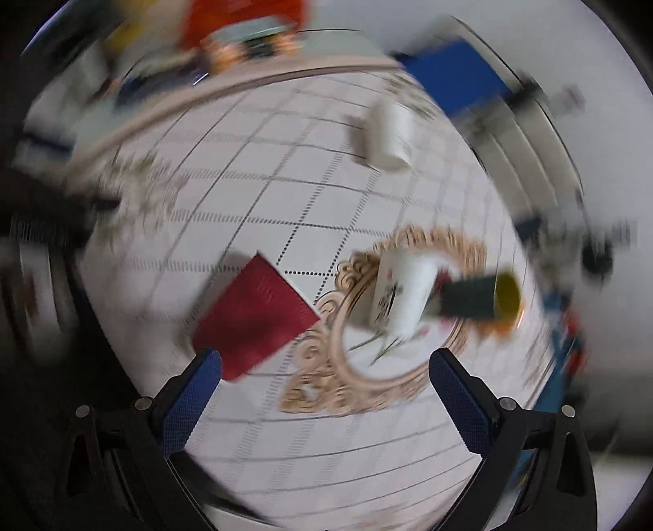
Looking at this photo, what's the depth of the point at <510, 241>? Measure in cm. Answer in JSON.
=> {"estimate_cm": 40.6}
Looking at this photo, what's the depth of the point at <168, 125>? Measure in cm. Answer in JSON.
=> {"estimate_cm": 24.1}
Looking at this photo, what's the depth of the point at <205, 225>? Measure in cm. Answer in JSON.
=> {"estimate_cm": 25.0}
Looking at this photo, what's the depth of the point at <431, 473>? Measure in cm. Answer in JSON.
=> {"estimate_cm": 30.8}
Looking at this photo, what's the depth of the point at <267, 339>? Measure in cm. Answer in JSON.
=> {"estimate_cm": 20.7}
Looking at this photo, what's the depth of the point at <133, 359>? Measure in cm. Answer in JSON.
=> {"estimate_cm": 21.0}
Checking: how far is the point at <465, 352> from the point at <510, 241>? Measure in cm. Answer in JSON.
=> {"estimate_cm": 25.7}
